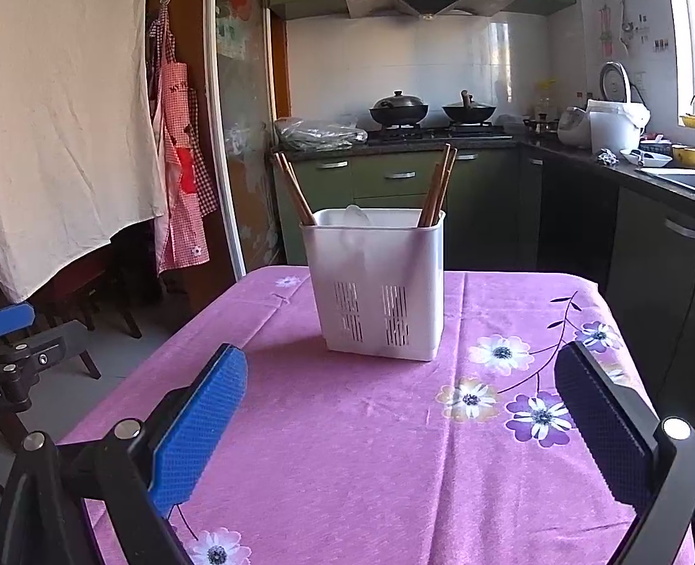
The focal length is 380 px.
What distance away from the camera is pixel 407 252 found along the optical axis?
35.7 centimetres

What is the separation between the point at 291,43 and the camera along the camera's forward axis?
2.04 m

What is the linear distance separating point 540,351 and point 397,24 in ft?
7.45

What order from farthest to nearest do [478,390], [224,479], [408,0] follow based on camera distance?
[408,0] > [478,390] > [224,479]

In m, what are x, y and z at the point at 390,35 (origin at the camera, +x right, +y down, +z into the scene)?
(0.224, -1.502, 1.977)

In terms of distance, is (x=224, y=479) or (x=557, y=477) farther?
(x=224, y=479)

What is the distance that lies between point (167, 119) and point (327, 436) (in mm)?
1305

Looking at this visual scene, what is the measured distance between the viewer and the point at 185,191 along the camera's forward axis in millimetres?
1288

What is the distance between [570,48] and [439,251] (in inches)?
87.32

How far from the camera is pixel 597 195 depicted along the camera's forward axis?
104.4 centimetres

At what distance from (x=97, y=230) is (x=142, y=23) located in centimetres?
81.8

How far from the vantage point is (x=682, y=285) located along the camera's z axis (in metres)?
0.66

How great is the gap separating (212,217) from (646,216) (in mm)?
1455

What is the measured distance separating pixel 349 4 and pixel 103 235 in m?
1.65

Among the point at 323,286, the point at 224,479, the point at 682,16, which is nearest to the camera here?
the point at 224,479

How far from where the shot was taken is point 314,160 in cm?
184.5

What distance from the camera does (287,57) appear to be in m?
2.08

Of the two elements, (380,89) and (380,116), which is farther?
(380,89)

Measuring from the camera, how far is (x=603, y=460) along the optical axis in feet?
0.23

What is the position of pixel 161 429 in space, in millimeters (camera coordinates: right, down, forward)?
(-45, 36, 79)

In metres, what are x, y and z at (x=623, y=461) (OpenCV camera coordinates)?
(0.060, 0.043, 0.063)

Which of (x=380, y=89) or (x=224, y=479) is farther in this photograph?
(x=380, y=89)

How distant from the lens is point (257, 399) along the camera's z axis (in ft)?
1.28
